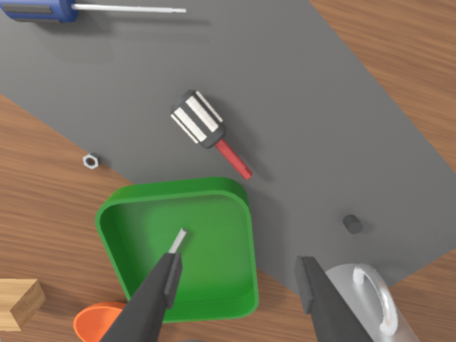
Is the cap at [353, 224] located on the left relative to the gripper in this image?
no

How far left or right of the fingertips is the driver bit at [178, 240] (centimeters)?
6.2 cm to the left

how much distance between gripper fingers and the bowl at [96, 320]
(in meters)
0.313 m

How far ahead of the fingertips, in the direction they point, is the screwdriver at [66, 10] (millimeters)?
105 mm

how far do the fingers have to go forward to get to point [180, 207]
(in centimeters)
11.2 cm

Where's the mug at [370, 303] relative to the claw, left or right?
right

